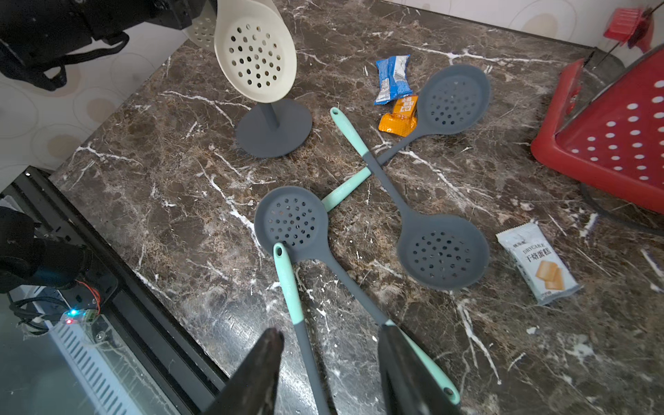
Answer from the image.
**From the hand camera, give the blue snack packet's vertical offset from the gripper centerline.**
up: 78 mm

**Which way is the blue snack packet, left or right of the gripper jaws?**
right

**How far is the blue snack packet in front of your fingers, counting only the direction they point?**
366 mm

